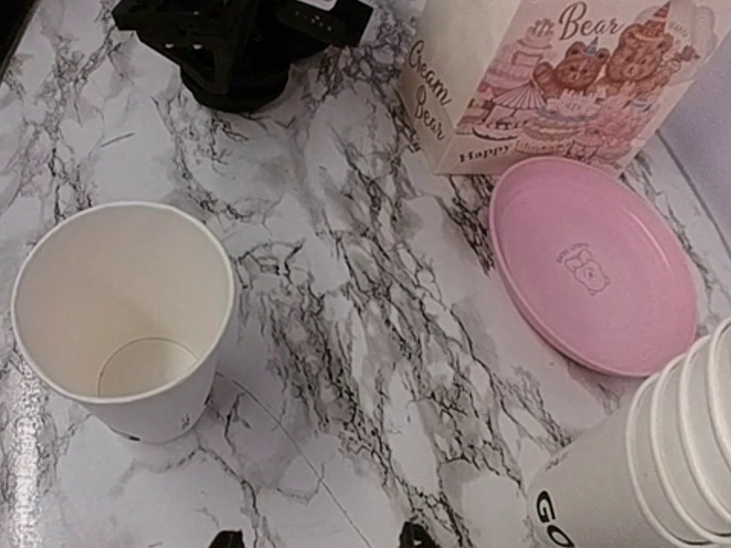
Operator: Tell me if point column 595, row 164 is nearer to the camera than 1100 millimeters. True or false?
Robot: true
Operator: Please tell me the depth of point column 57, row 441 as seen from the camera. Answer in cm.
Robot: approx. 23.8 centimeters
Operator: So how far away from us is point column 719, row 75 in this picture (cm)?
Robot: approx. 48.6 centimeters
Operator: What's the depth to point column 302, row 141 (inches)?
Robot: approx. 15.8 inches
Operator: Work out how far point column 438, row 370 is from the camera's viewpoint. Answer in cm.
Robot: approx. 32.0 centimeters
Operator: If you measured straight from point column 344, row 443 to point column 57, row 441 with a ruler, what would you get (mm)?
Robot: approx. 159 millimeters
